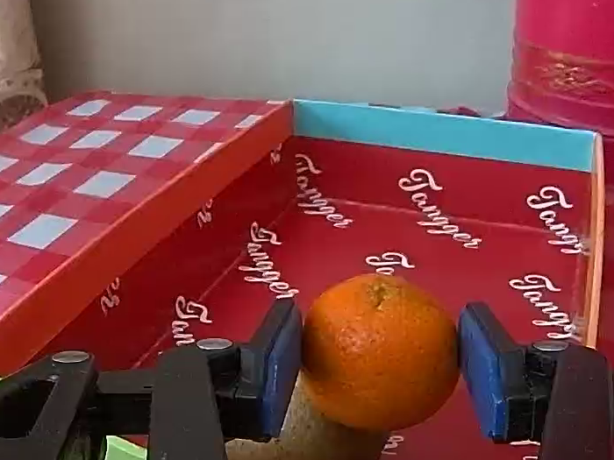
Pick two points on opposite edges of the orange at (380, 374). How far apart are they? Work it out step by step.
Real span ~ 3.3 cm
Edge pixels: (380, 275), (380, 430)
Span in the image = 430 - 275 = 155 px
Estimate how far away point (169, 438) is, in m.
0.073
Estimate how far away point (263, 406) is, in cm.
9.7
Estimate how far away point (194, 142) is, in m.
0.456
